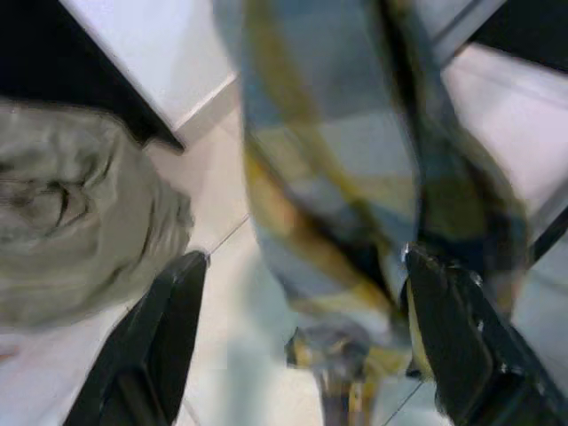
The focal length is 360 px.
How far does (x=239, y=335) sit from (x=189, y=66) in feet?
2.347

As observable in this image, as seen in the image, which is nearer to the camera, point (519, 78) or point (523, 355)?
point (523, 355)

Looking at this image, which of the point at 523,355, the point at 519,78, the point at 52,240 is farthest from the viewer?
the point at 519,78

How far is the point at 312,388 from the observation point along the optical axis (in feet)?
2.469

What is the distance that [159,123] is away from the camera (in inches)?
39.87

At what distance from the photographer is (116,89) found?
0.913 metres

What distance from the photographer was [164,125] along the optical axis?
102.5 cm

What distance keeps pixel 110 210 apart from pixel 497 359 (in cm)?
78.7

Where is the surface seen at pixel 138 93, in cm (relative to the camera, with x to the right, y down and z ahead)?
(-37.4, -29.9, 92.4)

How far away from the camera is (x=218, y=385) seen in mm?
808

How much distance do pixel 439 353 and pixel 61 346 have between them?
3.642 feet

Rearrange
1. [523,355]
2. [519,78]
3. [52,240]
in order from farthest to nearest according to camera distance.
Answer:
[519,78] > [52,240] > [523,355]

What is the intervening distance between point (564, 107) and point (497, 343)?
1066 millimetres

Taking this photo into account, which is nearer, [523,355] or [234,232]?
[523,355]

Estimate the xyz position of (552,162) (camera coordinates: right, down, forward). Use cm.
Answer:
(62.7, -11.0, 83.0)

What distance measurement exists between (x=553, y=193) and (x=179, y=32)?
973 millimetres

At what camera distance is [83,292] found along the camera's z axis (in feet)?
2.669

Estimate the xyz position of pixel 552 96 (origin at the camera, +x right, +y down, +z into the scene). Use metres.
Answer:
(0.670, -0.283, 0.887)

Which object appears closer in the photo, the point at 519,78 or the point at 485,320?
the point at 485,320

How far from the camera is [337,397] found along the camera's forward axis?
0.734 m

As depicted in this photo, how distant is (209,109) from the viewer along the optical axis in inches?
43.02

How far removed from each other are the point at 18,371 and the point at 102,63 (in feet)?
2.710

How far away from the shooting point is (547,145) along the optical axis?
84.6 cm
